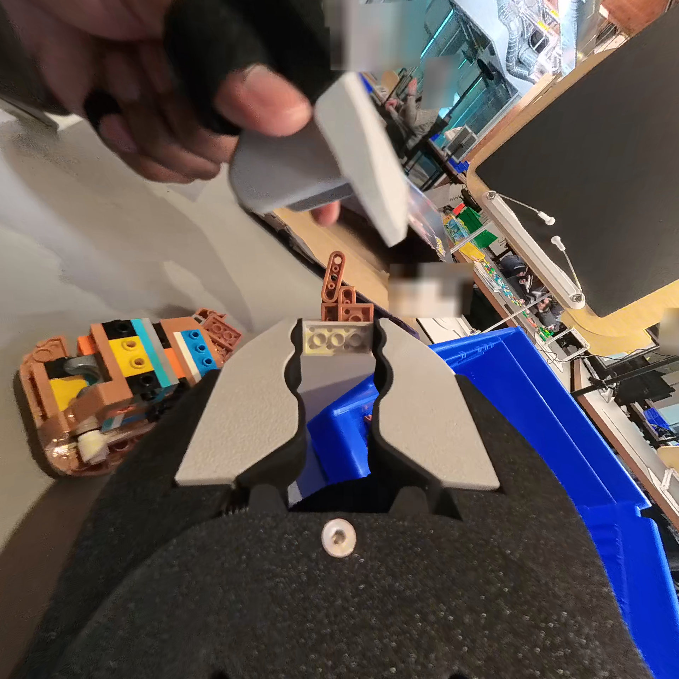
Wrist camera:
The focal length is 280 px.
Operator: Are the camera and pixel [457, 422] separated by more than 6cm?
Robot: Yes
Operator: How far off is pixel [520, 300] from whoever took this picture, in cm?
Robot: Approx. 190.3cm
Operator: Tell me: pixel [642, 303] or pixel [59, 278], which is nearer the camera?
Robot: Pixel [59, 278]
